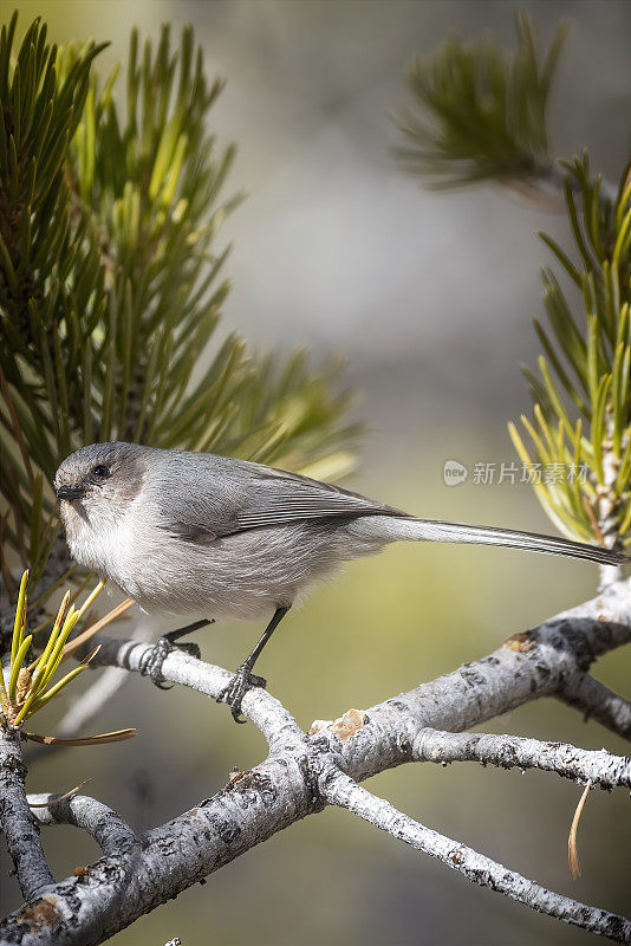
Going straight from the point at (x=626, y=501) to the pine needle near (x=573, y=836) covers 4.4 inches.
The depth of the pine needle near (x=573, y=836) is 10.5 inches.
The camera sees the point at (x=626, y=501) at a depth of 13.9 inches.
The point at (x=23, y=224) is at a depth of 12.2 inches.
Going straight from the point at (x=84, y=183) to the point at (x=23, y=224) covers 1.8 inches.
